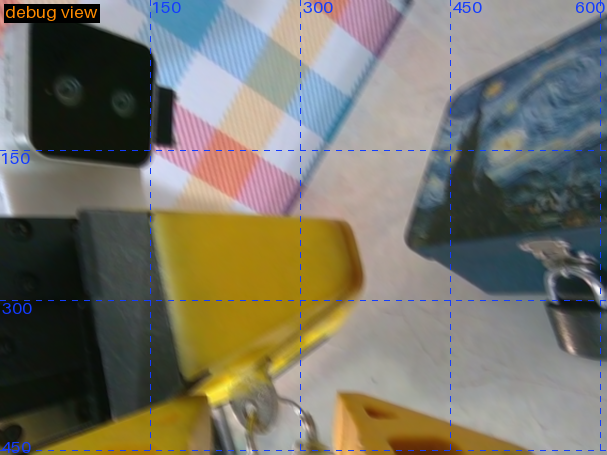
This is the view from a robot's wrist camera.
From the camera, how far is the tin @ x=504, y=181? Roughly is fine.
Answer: 0.22 metres.
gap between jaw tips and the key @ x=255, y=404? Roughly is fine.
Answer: 0.01 metres.
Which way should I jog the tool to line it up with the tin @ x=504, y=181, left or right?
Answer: Right.
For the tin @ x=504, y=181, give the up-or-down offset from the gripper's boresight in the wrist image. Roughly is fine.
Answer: Up 0.01 metres.
